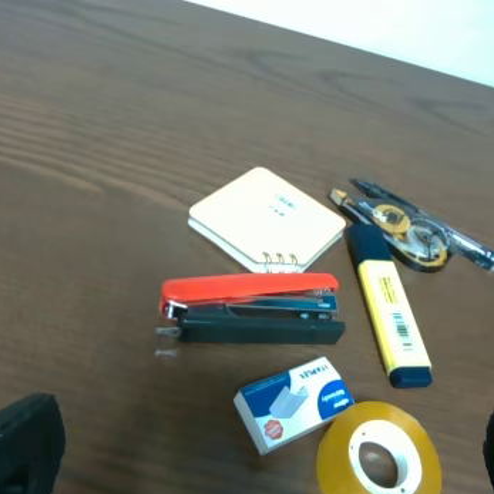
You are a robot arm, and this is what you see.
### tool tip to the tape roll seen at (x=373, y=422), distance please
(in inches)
5.6 inches.

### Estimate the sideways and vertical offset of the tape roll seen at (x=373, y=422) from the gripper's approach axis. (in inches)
Right: 2.0 inches, down: 3.8 inches.

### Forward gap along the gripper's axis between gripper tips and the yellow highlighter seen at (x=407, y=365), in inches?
5.1 inches.

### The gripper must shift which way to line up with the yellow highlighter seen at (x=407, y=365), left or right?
Right.

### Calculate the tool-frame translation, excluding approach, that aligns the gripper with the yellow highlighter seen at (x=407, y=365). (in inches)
Right: 3.0 inches, down: 3.6 inches.

